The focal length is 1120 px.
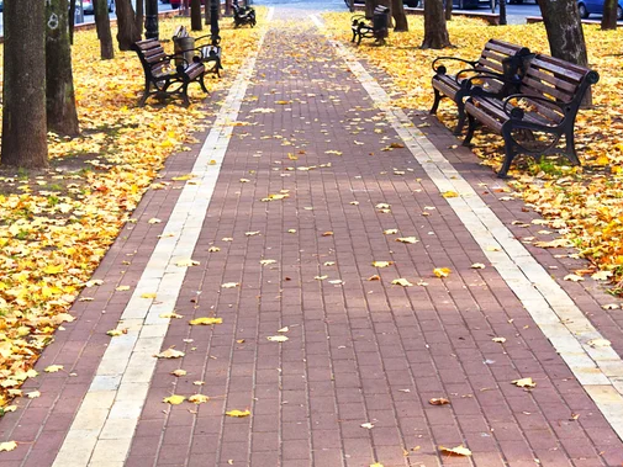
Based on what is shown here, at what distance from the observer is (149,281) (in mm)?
7271

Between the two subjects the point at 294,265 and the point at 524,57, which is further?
the point at 524,57

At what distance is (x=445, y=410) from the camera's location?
16.7 feet

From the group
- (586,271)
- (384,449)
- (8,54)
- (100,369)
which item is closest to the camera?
(384,449)

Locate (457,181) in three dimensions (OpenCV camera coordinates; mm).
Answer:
(1334, -475, 10318)

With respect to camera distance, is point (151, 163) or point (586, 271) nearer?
point (586, 271)

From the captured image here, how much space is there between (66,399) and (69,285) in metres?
2.04

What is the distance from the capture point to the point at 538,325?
6206mm

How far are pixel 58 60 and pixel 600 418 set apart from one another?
9713 millimetres

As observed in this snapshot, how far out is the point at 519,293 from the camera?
22.3 ft

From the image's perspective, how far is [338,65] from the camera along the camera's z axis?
2344 centimetres

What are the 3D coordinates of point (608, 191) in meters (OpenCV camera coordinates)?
(2.49, -0.35, 9.46)

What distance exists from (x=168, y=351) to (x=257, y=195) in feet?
13.6

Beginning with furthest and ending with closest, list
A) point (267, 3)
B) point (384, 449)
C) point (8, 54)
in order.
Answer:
point (267, 3), point (8, 54), point (384, 449)

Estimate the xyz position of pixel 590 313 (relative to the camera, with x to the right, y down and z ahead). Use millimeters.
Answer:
(1585, 456, 6408)

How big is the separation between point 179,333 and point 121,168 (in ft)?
18.1

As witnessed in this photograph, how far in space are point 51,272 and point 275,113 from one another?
27.7 ft

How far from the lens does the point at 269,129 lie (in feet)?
46.0

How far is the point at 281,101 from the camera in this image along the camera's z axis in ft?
56.1

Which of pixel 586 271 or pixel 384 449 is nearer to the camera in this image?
pixel 384 449

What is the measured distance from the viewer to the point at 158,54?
17.4m

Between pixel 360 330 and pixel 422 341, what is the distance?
0.38 meters

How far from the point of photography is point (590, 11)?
40813mm
